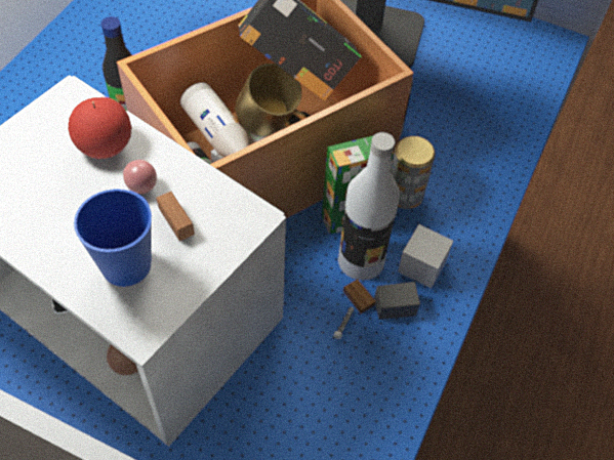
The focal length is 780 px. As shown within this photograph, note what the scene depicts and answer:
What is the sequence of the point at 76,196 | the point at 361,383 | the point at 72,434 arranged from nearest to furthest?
the point at 72,434
the point at 76,196
the point at 361,383

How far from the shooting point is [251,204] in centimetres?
100.2

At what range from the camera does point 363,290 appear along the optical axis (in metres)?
1.235

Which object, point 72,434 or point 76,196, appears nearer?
point 72,434

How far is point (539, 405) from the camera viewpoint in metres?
1.957

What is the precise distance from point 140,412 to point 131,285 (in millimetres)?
272

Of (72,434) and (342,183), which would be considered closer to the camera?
(72,434)

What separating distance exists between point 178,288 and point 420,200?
21.63 inches

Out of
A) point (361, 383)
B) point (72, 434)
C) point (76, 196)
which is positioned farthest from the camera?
point (361, 383)

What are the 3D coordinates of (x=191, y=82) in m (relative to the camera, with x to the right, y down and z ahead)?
(-0.196, -0.250, 1.325)

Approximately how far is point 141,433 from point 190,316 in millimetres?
292

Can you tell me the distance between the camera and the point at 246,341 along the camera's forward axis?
1.134m

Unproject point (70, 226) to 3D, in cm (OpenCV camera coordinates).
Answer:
(-29.3, -0.4, 97.2)

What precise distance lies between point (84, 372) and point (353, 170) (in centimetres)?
49.6

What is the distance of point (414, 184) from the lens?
1285 mm

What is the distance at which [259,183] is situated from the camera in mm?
1198

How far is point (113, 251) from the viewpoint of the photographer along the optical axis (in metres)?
0.840

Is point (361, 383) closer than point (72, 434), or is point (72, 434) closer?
point (72, 434)

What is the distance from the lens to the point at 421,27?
1.593m

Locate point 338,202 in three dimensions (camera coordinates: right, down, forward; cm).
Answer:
(5.1, -4.4, 123.9)

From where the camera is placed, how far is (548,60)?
1.567m

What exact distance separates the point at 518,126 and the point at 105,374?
2.838 ft

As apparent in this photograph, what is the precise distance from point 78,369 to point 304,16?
2.067 ft
